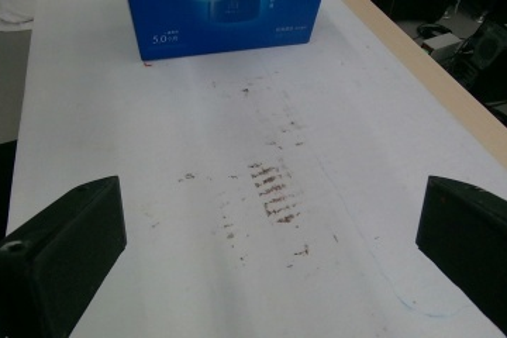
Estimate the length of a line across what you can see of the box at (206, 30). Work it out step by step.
Actual size ≈ 24.2 cm
Edges: (135, 30), (311, 30)
Size in the image = 311 - 135 = 176 px
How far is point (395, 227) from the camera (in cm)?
28.8
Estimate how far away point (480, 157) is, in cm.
34.8
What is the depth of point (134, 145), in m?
0.32
